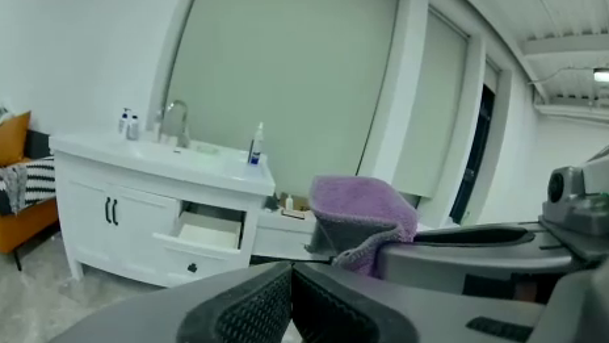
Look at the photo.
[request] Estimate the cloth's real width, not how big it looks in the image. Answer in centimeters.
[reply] The cloth: about 6.7 cm.
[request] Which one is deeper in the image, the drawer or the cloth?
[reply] the drawer
